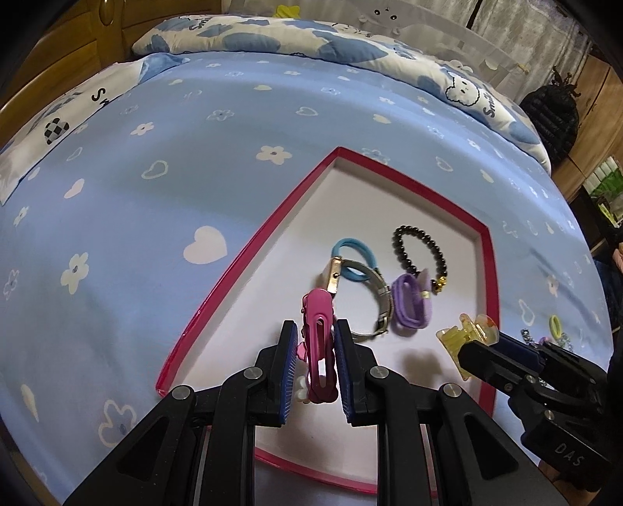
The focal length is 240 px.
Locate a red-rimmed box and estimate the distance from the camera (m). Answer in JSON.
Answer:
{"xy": [249, 249], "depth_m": 0.157}

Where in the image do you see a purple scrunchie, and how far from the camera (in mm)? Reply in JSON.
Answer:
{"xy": [411, 308], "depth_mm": 174}

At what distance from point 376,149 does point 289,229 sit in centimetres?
20.7

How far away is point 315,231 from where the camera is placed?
210mm

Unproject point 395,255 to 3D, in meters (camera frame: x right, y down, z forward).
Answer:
(0.075, -0.010, 0.215)

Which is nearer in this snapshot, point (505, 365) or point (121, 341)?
point (505, 365)

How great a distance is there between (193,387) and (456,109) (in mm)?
1052

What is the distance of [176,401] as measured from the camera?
0.198 feet

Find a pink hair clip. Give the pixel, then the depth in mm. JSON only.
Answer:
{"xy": [319, 342], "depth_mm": 115}

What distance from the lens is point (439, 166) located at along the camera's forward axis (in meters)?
0.334

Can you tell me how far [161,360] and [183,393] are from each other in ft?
0.279

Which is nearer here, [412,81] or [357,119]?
[357,119]

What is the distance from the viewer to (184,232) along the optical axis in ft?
0.610

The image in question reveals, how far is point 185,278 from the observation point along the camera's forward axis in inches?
6.42

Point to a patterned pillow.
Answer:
[312,39]

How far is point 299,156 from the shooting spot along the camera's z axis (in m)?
0.273

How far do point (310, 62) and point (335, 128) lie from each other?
0.503 m

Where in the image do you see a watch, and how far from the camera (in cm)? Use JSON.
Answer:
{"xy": [377, 285], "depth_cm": 18.9}

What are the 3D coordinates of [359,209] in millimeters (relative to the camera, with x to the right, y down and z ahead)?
(46, -59, 239)

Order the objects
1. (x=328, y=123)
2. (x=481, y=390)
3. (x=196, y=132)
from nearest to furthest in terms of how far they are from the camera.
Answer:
(x=481, y=390), (x=196, y=132), (x=328, y=123)

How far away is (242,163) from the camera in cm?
24.9

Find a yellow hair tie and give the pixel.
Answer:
[555, 326]

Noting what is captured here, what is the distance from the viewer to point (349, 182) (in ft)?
0.851
